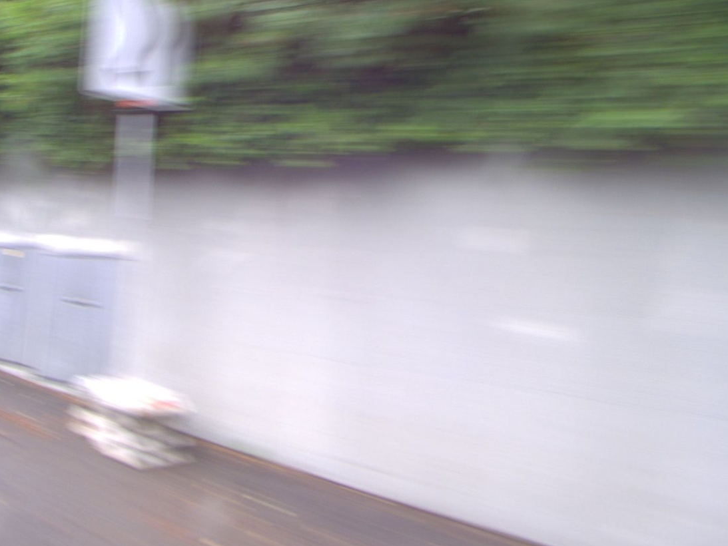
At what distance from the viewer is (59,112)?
20.6 ft

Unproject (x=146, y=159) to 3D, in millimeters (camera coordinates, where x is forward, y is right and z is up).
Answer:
(5658, -1882, 941)

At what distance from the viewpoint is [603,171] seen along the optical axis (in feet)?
12.3

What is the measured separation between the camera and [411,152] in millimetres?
4396

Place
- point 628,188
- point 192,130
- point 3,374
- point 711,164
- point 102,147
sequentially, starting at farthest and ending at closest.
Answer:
point 3,374, point 102,147, point 192,130, point 628,188, point 711,164

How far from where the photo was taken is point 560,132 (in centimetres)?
365

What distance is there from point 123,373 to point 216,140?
182 cm

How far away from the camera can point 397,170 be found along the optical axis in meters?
4.44

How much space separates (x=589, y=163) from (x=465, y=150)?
76 cm

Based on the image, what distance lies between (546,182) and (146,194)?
3.54 meters

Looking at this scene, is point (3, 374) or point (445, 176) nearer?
point (445, 176)

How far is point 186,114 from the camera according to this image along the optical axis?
16.8 feet

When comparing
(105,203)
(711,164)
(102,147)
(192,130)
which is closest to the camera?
(711,164)

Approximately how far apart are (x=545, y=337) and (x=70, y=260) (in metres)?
4.69

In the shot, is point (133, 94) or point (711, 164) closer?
point (711, 164)

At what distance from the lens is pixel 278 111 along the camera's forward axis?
4.70m

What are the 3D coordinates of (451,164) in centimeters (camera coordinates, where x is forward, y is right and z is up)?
(425, 56, 67)

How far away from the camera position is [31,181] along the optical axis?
6830mm

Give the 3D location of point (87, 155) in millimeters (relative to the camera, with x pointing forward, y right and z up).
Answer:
(5844, -2473, 1011)

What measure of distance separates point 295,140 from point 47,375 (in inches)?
144

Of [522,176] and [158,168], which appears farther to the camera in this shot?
[158,168]

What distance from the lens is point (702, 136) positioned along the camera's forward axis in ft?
10.6

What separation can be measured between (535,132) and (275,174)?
2.03 metres
